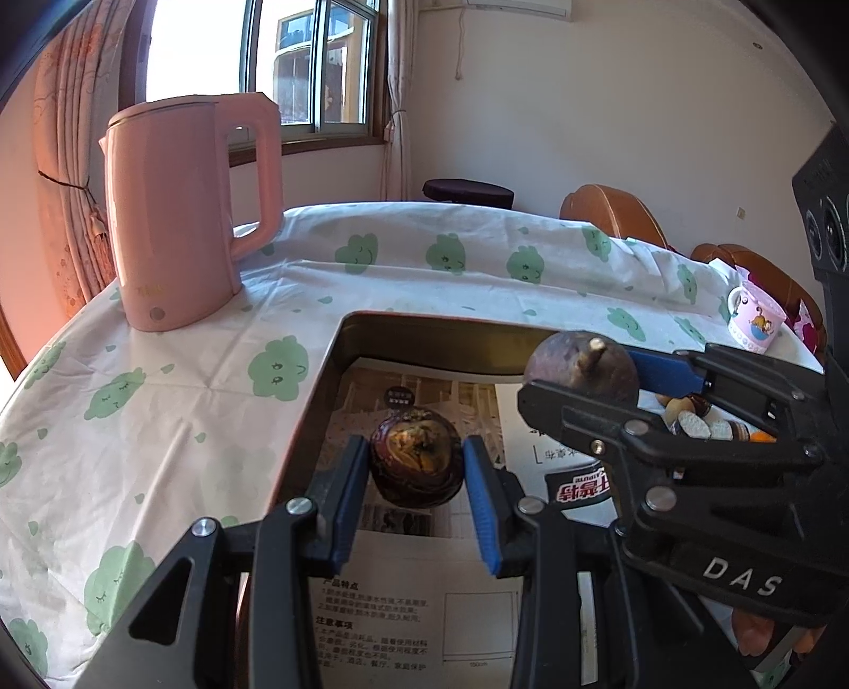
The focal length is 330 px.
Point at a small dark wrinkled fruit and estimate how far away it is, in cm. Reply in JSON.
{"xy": [417, 455], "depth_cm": 10.9}
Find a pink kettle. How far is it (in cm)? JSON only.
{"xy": [175, 247], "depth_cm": 21.4}
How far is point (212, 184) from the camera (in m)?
0.214
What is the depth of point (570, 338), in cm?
11.2
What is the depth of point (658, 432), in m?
0.065
